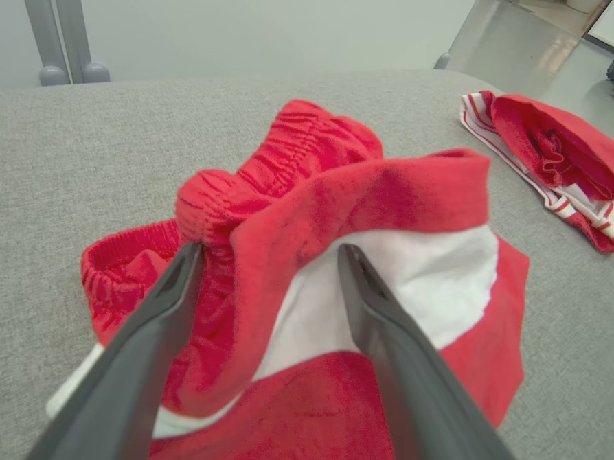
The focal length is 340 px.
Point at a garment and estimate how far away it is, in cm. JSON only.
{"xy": [595, 179], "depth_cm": 27.9}
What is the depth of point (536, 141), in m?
0.307
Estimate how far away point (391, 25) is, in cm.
79.3
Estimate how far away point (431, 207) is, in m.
0.091
